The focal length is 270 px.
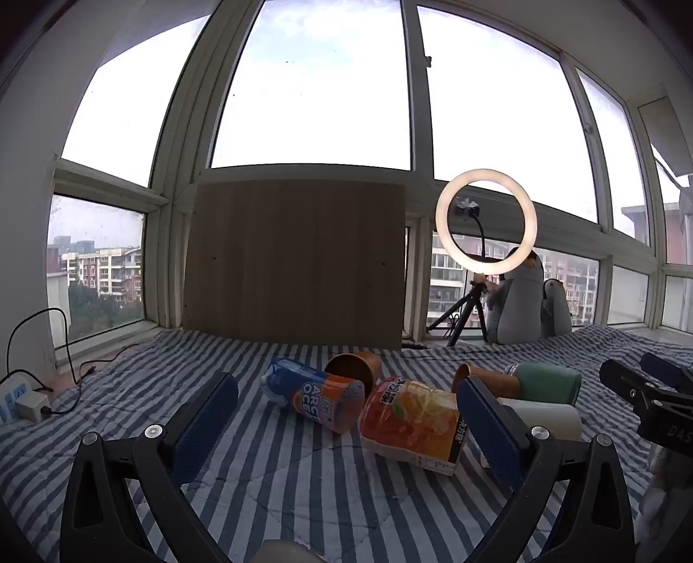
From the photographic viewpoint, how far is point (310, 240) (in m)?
0.604

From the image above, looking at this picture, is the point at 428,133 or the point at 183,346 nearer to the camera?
the point at 183,346

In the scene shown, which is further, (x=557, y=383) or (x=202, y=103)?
(x=202, y=103)

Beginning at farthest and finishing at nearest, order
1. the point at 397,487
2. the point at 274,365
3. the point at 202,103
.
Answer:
the point at 202,103 → the point at 274,365 → the point at 397,487

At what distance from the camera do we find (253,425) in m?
0.268

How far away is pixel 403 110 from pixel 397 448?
81.4cm

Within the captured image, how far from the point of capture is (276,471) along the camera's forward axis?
199 millimetres

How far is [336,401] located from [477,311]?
1.774 feet

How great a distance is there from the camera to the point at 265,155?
2.115 ft

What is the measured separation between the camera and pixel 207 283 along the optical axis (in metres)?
0.593

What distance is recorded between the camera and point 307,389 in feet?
0.924

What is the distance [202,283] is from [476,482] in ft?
2.179

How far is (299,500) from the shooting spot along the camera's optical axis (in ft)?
0.545

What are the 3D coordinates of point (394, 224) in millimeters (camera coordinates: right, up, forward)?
(114, 167, 613)

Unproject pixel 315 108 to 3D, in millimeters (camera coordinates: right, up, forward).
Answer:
(-89, 539, 629)

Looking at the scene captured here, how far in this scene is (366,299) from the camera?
60.7 cm

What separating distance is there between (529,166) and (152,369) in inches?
46.84

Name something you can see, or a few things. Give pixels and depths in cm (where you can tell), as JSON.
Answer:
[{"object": "blue-orange bottle", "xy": [316, 394], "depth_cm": 27.3}, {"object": "wooden board", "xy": [295, 264], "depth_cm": 60.2}, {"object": "white cup", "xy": [544, 418], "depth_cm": 17.4}, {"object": "power strip", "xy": [17, 403]}, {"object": "orange drink bottle", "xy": [416, 418], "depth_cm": 20.1}]
